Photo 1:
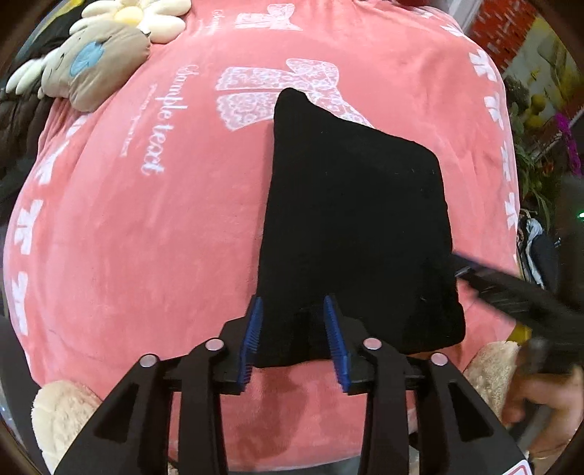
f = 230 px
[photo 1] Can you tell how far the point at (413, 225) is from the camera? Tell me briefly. About 8.0 inches from the camera.
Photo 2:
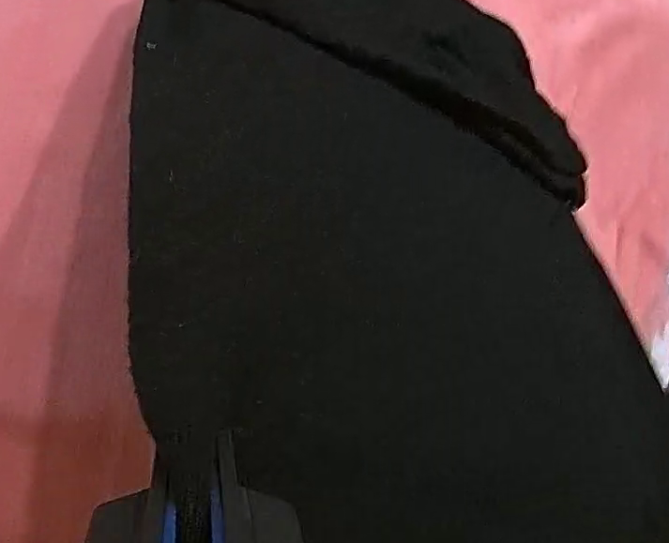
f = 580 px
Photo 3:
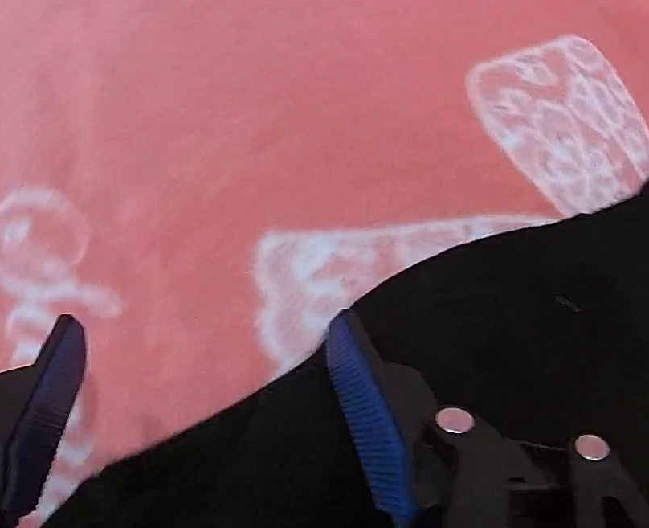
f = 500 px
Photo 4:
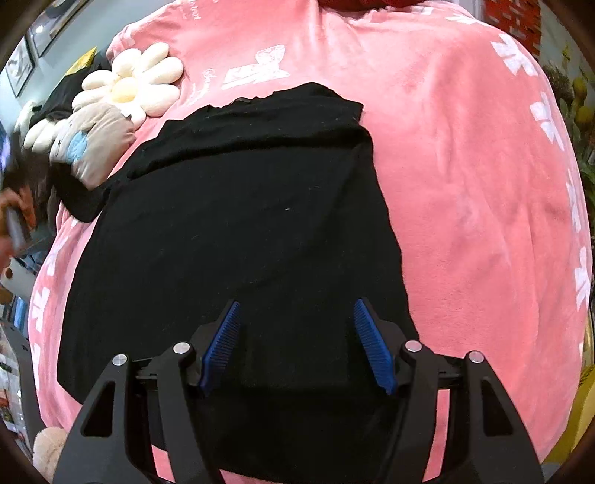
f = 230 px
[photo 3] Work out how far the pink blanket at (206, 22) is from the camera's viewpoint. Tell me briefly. Its depth is about 8.1 inches.
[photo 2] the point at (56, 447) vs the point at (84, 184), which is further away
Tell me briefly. That's the point at (84, 184).
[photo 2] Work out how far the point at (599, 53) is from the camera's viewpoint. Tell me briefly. Roughly 27.6 inches.
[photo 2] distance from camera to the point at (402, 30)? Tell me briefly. 14.6 inches from the camera.
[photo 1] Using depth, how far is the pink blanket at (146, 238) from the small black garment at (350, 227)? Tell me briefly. Roughly 7.5 inches in a straight line.
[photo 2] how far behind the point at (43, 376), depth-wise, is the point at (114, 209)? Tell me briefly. The point at (114, 209) is farther by 1.4 inches.
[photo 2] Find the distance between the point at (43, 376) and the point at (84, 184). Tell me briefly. roughly 3.5 inches
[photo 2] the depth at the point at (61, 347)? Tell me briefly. That's 8.5 inches.
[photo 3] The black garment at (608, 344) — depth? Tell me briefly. About 5.7 inches.
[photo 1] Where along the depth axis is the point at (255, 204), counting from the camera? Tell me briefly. Estimated at 8.2 inches.
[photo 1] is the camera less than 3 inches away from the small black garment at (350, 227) Nope.
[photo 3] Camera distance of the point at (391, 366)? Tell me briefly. The camera is 4.0 inches from the point at (391, 366).
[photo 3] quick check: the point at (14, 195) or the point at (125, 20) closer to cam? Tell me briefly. The point at (14, 195) is nearer.
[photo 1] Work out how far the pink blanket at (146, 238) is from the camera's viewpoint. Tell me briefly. Somewhere near 7.3 inches.
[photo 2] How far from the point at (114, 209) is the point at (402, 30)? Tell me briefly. Around 9.3 inches, point to point.
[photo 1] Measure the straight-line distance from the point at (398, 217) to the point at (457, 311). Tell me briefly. Best guess: 4.5 inches.
